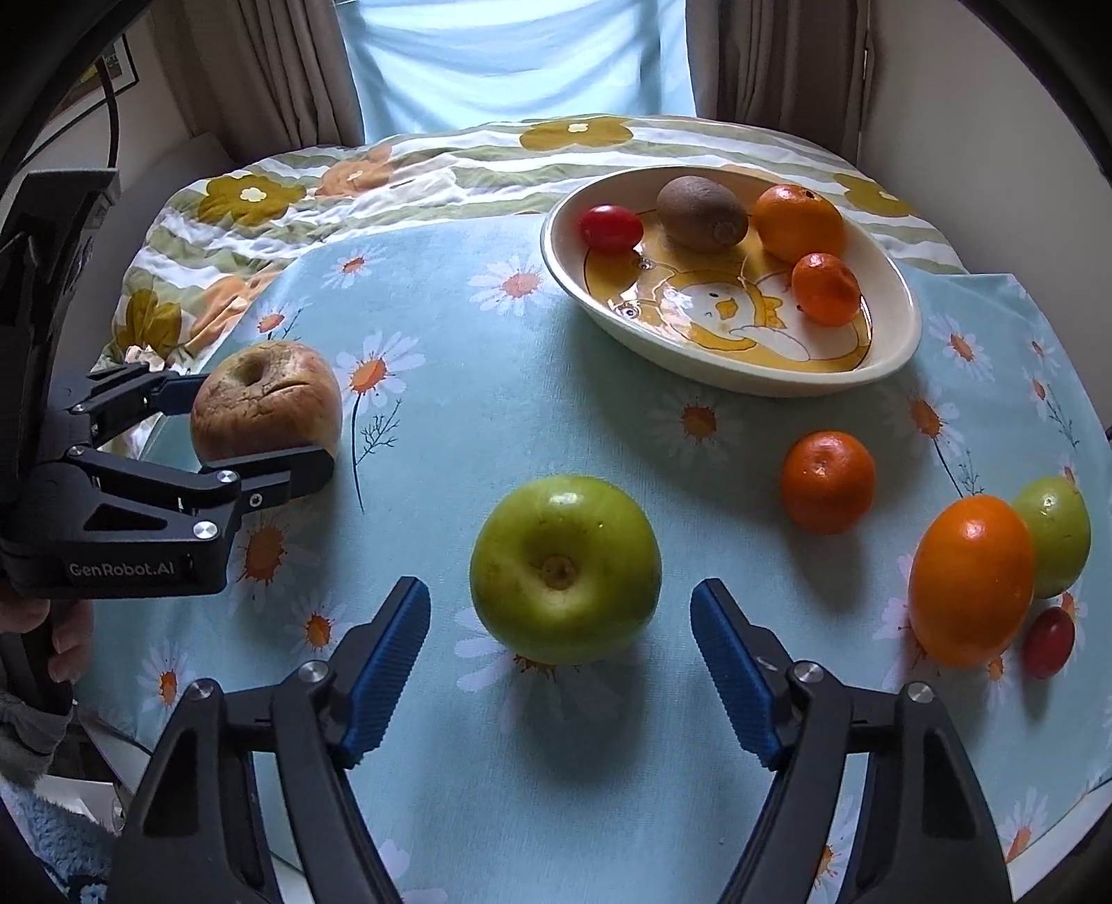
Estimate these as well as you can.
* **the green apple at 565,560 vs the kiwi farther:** the kiwi
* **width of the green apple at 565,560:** 47mm
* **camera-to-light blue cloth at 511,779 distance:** 110mm
